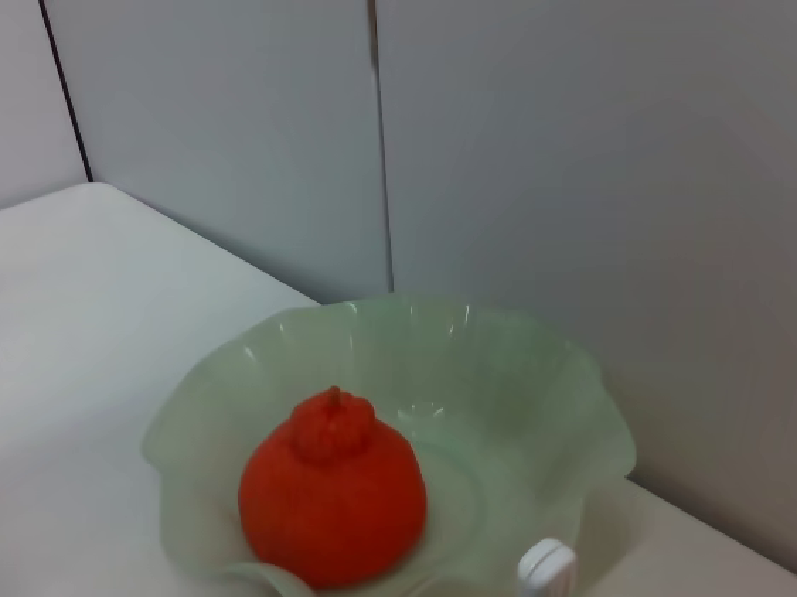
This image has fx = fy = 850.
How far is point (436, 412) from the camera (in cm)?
47.0
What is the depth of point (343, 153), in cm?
52.2
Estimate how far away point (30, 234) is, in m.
0.715
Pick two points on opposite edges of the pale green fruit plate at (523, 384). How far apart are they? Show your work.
Physical size ≈ 20.6 cm
Edges: (161, 514), (609, 397)
Size in the image = √((609 − 161)² + (514 − 397)²) = 463 px
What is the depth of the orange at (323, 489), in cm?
36.9
